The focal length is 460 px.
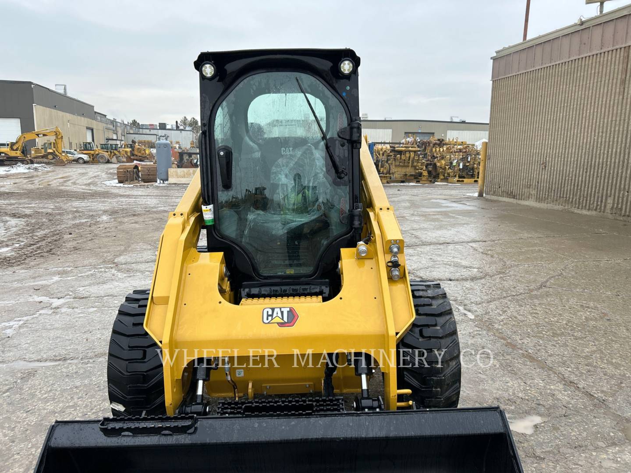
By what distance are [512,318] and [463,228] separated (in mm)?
6245

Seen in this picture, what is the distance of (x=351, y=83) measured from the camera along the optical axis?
3.10m

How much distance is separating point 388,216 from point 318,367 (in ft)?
3.54

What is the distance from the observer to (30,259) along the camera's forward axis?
8266mm

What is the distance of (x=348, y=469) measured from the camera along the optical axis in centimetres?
224

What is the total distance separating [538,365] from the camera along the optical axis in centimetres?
403

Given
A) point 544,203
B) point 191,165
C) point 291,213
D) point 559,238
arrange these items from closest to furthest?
point 291,213 < point 559,238 < point 544,203 < point 191,165

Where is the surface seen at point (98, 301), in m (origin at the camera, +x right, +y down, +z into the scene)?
(-2.74, 0.83, 5.85)

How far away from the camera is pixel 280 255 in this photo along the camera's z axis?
3.35 meters

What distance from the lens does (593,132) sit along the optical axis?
1227 cm

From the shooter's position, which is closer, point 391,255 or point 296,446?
point 296,446

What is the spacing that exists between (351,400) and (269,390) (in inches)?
31.2

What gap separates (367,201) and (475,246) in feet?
19.8

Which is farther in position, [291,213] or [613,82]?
[613,82]

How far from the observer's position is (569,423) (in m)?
3.18

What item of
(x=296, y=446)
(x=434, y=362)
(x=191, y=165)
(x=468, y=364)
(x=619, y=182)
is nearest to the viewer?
(x=296, y=446)

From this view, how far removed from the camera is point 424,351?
2.72 metres

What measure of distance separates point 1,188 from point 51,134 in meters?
21.3

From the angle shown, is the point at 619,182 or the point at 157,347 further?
the point at 619,182

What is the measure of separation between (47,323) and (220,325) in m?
3.47

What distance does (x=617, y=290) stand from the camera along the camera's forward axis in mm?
6035

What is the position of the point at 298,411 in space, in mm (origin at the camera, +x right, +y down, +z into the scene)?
(-90, 914, 2416)

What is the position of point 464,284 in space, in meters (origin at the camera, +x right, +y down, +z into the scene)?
(2.07, 0.66, 6.45)
